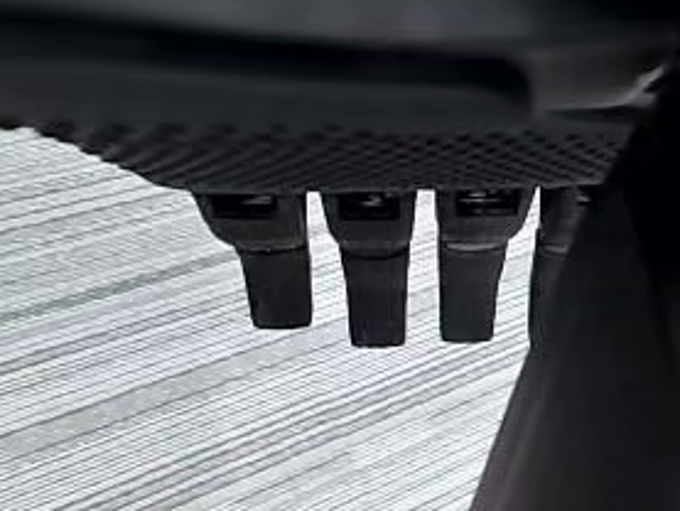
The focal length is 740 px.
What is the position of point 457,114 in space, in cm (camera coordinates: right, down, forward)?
(1.0, -1.2, 6.2)

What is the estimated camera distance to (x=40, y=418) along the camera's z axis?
0.592 m

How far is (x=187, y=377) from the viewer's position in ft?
2.006

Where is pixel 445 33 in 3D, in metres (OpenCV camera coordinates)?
(0.008, -0.017, 0.055)

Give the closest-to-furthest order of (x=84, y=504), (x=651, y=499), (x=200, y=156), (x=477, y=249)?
(x=651, y=499) < (x=200, y=156) < (x=477, y=249) < (x=84, y=504)

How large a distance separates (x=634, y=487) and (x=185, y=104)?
48mm

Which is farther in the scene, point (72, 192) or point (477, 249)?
point (72, 192)

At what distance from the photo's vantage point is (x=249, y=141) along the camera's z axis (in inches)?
2.89

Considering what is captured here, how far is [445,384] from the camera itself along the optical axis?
64.3 cm

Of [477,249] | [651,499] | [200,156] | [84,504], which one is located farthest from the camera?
[84,504]

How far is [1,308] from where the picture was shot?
0.618m

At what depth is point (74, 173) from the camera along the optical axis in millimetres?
669

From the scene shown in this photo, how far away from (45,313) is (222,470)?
7.42 inches

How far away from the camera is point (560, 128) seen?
0.213 ft

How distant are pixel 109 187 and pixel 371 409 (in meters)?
0.295

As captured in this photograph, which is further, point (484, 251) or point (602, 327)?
point (484, 251)

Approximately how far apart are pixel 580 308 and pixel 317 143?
1.17 inches

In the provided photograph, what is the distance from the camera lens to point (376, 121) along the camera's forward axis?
65mm

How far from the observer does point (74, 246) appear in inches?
25.31

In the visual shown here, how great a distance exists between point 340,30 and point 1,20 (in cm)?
2.5

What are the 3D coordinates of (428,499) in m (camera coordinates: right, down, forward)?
(0.074, 0.201, 0.603)

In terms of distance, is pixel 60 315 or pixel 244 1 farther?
pixel 60 315

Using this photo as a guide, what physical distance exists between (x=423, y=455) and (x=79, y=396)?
0.276 m
